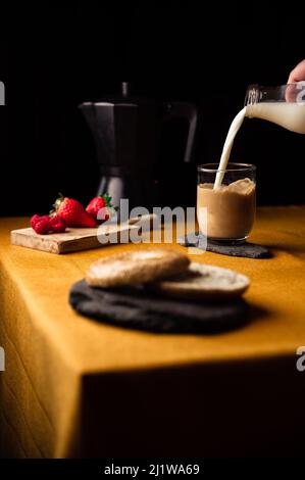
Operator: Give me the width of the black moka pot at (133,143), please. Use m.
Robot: 0.176
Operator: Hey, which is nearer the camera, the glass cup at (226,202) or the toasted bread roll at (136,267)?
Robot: toasted bread roll
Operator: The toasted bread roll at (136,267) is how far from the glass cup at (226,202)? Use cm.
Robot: 30.8
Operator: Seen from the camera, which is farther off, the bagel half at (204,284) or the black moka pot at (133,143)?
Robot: black moka pot
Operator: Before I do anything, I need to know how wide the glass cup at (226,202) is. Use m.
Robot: 0.072
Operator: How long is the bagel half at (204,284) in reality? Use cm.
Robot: 9.4
